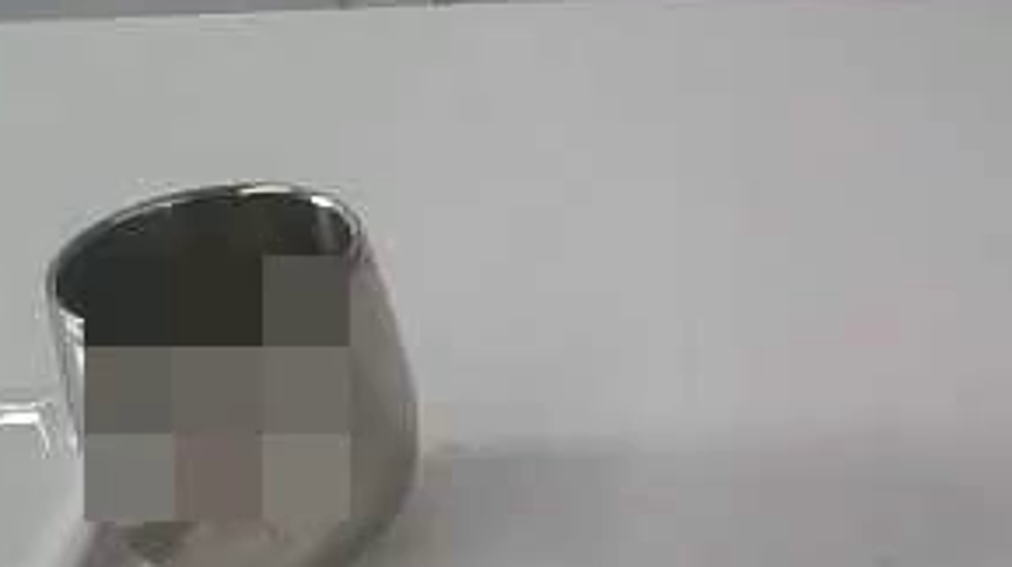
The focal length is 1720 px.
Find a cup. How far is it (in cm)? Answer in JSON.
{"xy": [236, 386], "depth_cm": 37.6}
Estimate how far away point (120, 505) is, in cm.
40.8
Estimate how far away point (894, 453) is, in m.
0.456
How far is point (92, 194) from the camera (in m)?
0.633
